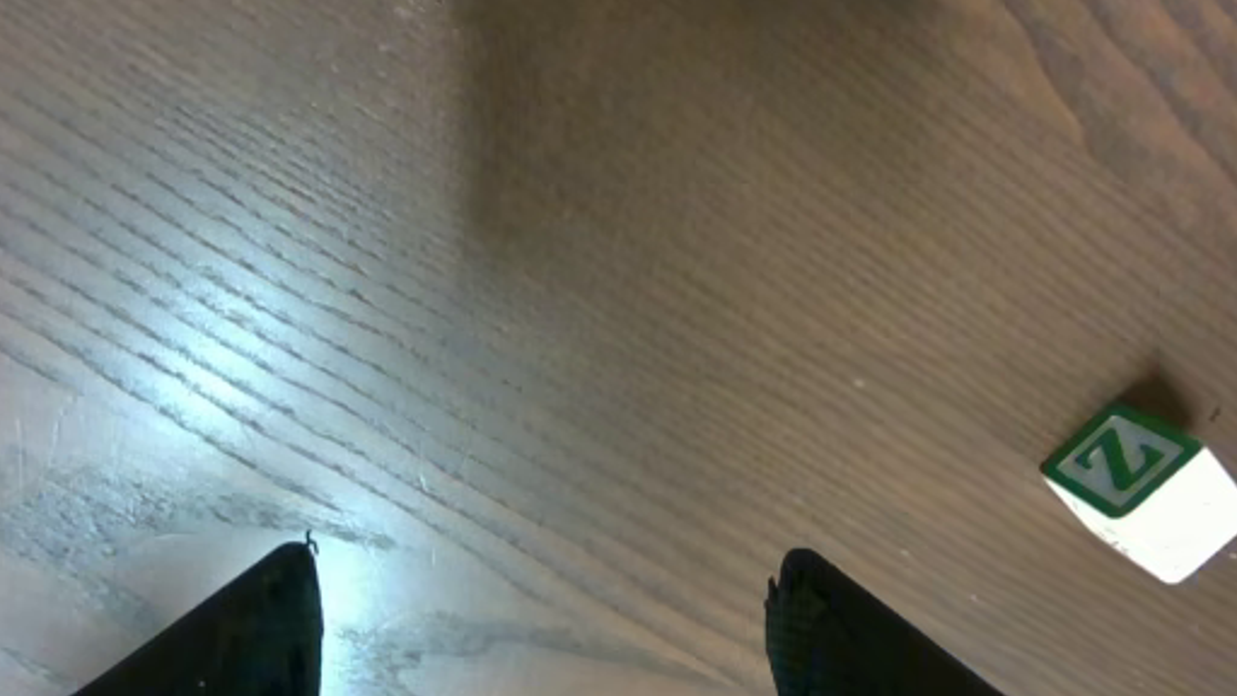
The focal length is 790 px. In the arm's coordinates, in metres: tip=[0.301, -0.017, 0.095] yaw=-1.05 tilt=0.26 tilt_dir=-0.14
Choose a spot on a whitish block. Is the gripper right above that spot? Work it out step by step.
Whitish block: at (1139, 479)
Where the gripper would land: (476, 341)
Error right in the picture ≈ 0.173 m
Error up in the picture ≈ -0.037 m
Picture right, in the arm's axes = (cos(yaw), sin(yaw)) = (cos(-1.05), sin(-1.05)) = (0.498, -0.867)
Picture up, in the arm's axes = (-sin(yaw), cos(yaw)) = (0.867, 0.498)
Move = error right × picture right + error up × picture up = 0.173 × (0.498, -0.867) + (-0.037) × (0.867, 0.498) = (0.054, -0.168) m
New position = tip + move = (0.301, -0.017) + (0.054, -0.168) = (0.355, -0.185) m
Distance to move = √(0.054² + (-0.168)²) = 0.176 m
Lined up (within 0.02 m)? 0.176 ≥ 0.02, so no
